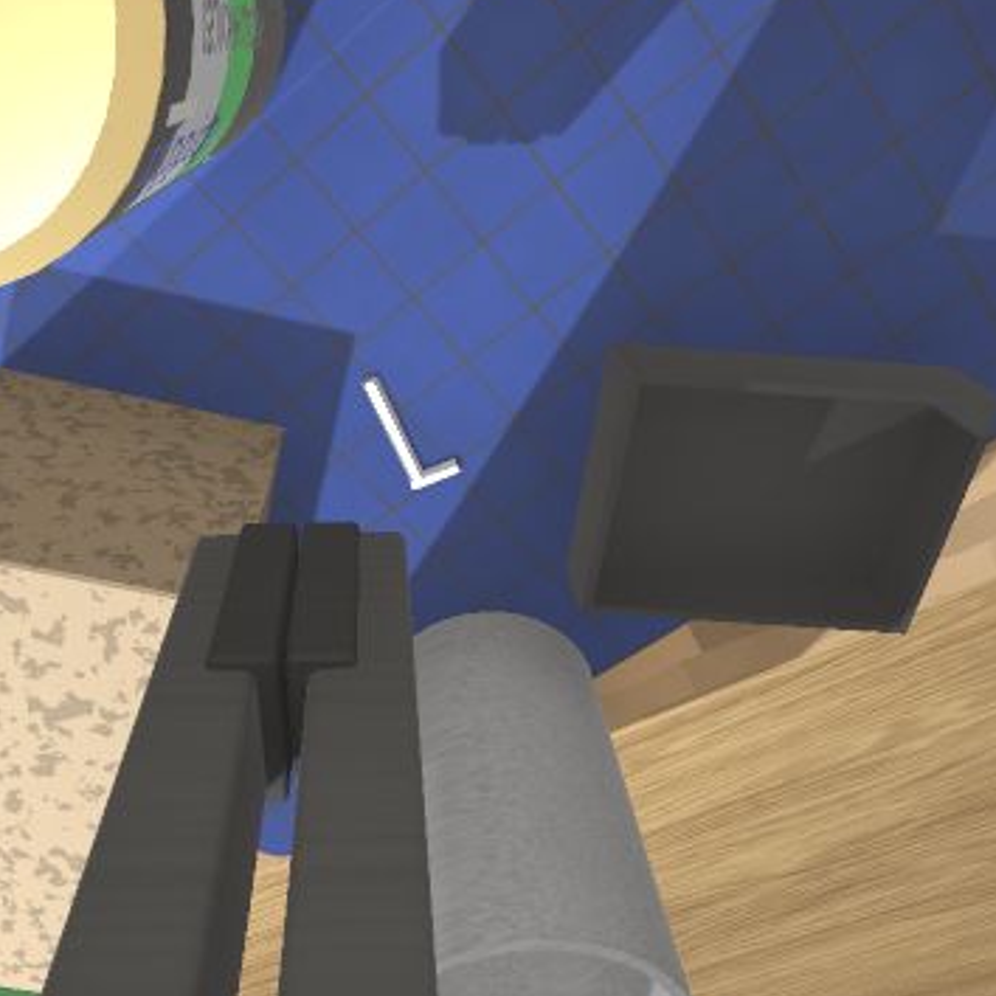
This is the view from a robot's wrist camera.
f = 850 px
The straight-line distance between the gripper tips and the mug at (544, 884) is 0.11 metres.
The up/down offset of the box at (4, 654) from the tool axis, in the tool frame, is 0.05 metres down.
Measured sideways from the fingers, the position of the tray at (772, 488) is 0.12 metres right.
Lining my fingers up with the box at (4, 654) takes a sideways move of 0.07 metres left.
